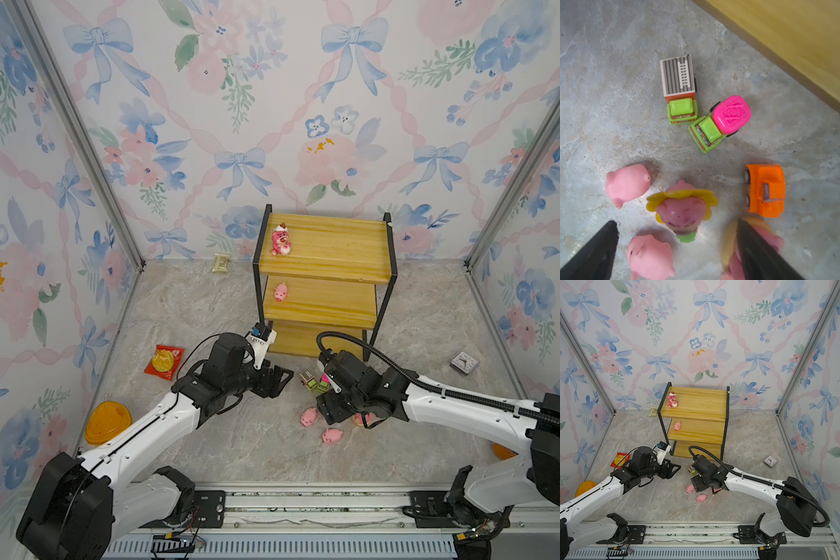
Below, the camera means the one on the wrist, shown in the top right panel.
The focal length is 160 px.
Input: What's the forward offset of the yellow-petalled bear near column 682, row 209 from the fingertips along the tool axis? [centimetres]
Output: 1.6 centimetres
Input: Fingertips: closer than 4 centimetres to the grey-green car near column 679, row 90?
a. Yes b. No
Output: b.
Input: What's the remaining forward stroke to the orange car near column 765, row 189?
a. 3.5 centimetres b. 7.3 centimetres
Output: a.
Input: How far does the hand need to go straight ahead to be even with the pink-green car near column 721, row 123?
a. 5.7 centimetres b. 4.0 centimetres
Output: a.
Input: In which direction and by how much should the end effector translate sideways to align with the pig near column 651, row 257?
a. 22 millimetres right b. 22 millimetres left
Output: b.
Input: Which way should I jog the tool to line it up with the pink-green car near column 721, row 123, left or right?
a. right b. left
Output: a.
